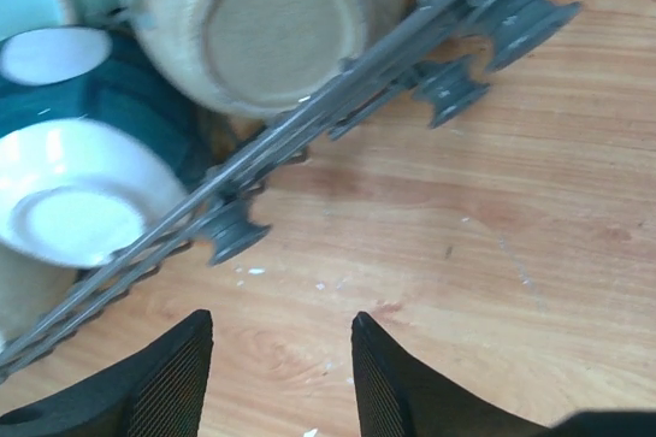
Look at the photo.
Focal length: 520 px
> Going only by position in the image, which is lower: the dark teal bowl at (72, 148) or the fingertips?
the fingertips
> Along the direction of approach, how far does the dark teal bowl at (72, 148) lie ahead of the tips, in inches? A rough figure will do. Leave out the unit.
3
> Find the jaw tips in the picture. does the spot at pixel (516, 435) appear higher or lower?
lower
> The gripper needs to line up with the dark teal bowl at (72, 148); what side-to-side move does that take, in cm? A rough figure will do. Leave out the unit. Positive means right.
-8
